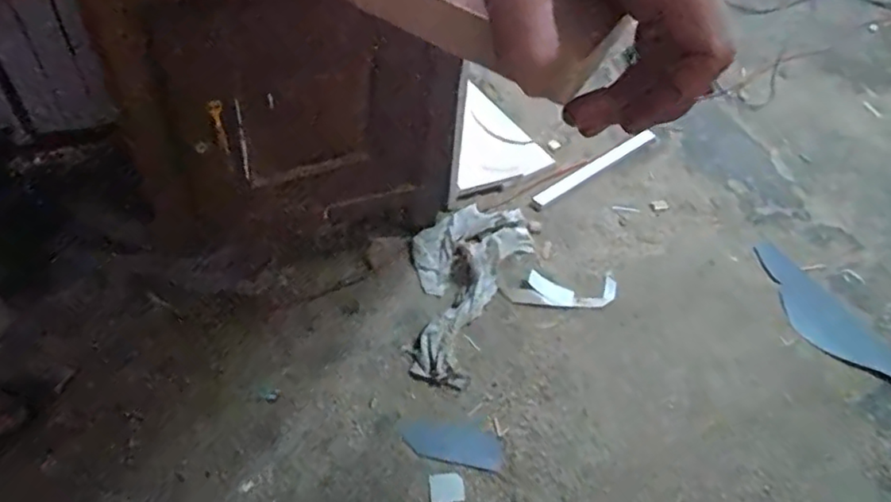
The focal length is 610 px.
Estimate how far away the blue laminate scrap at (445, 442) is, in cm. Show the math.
Opposite edges: (399, 430), (504, 452)
Actual span ≈ 17.7 cm
Span in the image = √((504 − 399)² + (452 − 430)²) = 107 px
Depth = focal length × actual span / span in the image = 610 × 17.7 / 107 = 100.9 cm
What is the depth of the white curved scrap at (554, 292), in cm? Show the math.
Opposite edges: (499, 287), (616, 295)
Actual span ≈ 23.5 cm
Span in the image = √((616 − 499)² + (295 − 287)²) = 117 px
Depth = focal length × actual span / span in the image = 610 × 23.5 / 117 = 122.5 cm
